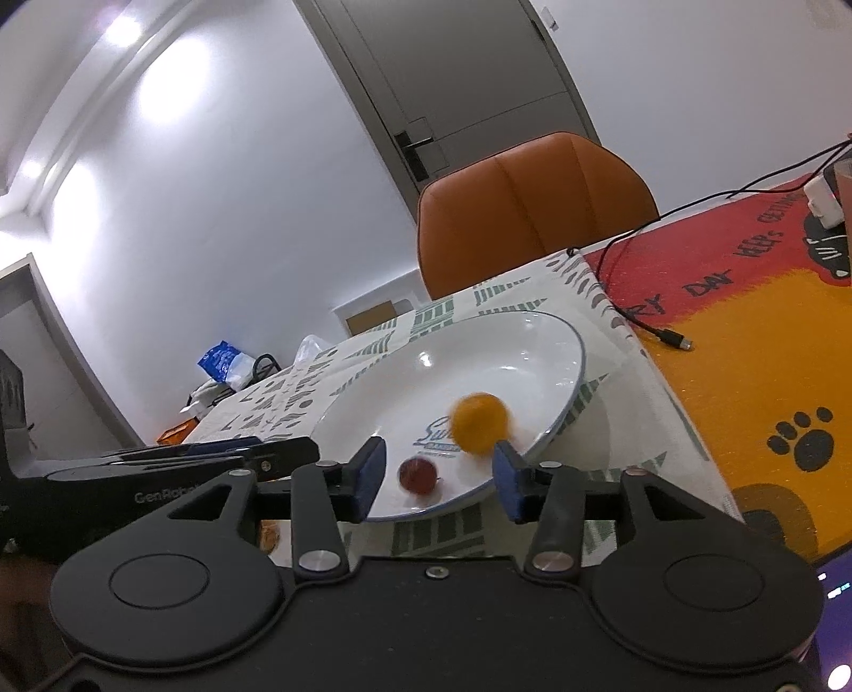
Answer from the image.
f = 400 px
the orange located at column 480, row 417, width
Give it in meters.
0.034 m.
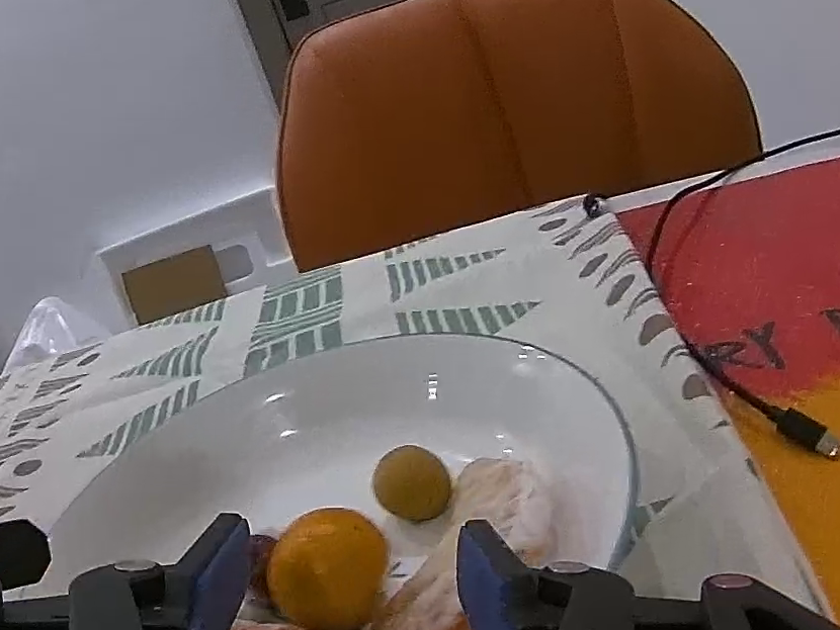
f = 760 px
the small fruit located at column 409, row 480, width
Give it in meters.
0.027 m.
